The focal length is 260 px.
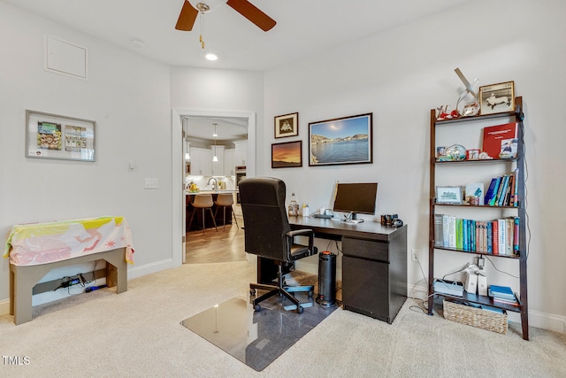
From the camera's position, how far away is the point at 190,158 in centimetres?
797

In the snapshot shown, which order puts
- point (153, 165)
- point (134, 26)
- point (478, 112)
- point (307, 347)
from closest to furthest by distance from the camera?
point (307, 347), point (478, 112), point (134, 26), point (153, 165)

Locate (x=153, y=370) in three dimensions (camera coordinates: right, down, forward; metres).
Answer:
(-0.76, 1.07, 1.53)

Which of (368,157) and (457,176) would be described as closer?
(457,176)

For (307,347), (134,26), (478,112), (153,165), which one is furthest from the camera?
(153,165)

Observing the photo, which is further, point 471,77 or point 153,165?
point 153,165

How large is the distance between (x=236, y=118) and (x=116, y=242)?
6.95 ft

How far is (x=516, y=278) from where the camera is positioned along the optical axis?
208 centimetres

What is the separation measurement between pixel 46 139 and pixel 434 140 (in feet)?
11.6

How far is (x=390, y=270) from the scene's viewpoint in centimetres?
205

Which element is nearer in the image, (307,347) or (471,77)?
(307,347)

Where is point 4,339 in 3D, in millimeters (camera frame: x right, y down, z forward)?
(-1959, 1059, 1834)

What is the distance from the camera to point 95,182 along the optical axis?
9.11 ft

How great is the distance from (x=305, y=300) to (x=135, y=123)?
2769 mm

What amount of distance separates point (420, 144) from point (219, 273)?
2681 millimetres

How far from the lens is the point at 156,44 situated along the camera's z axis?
9.64ft

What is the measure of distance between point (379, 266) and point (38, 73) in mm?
3473

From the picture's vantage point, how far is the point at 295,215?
10.5 feet

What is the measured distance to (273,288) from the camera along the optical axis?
7.89 feet

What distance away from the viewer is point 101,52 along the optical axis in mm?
2807

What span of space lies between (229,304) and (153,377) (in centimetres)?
94

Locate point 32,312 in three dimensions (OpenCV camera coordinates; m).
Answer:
(-2.11, 1.04, 2.19)

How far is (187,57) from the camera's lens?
3229 millimetres
